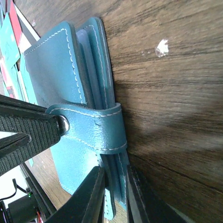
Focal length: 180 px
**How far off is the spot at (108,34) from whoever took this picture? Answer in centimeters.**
Its depth is about 8.3 centimeters.

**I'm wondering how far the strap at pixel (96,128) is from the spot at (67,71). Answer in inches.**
Somewhere around 1.2 inches.

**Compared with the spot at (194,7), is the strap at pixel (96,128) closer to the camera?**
Nope

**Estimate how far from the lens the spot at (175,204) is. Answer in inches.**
It's 3.0 inches away.

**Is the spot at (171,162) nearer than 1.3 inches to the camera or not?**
Nope

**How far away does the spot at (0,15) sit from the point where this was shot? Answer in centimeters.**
About 25.3 centimeters.

